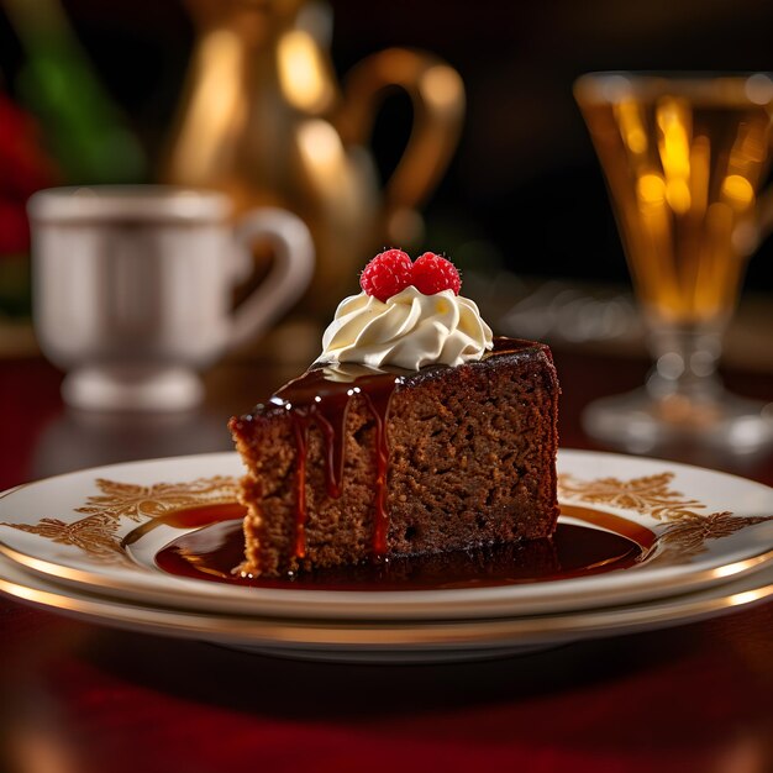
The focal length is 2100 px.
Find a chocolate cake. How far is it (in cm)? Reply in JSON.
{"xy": [400, 459], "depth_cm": 59.6}
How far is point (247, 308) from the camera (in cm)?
96.0
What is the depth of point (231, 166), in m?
0.97
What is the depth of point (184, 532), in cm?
58.4
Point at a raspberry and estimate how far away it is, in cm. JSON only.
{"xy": [387, 274], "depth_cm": 63.3}
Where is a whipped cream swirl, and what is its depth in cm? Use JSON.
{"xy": [406, 331], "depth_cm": 61.0}
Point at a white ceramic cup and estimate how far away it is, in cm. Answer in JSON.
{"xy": [153, 287], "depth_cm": 88.8}
